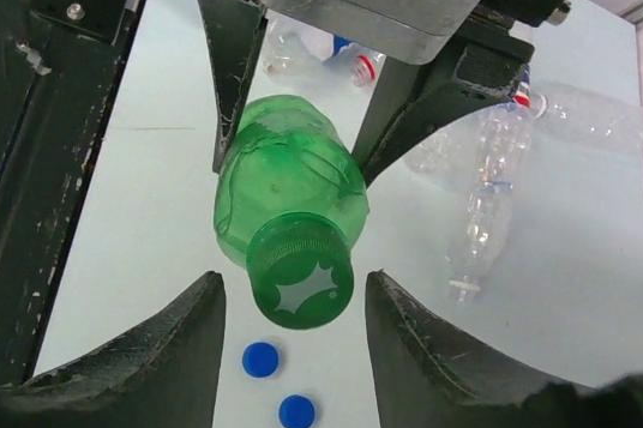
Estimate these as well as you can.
In terms of depth, which comes first from the camera: the blue cap at x=296, y=414 or the green bottle?
green bottle
How wide is the green cap at x=296, y=258, for grasping purposes in metres? Digits only.
0.029
